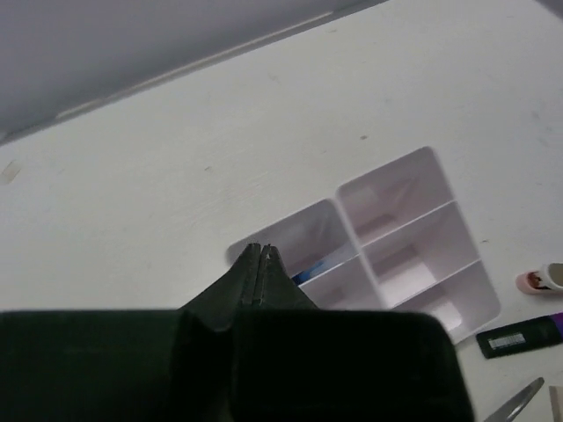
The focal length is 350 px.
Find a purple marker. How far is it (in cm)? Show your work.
Pixel: (542, 331)
Edge pixels: (519, 323), (525, 350)
Apparent span = sqrt((525 - 519)**2 + (350 - 323)**2) = 28 px
Actual span ~ 2.5 cm
Distance = focal length * actual span / apparent span = 350 * 2.5 / 28 = 31.2 cm
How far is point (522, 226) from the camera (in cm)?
39.3
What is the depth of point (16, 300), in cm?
38.3
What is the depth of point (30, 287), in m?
0.388
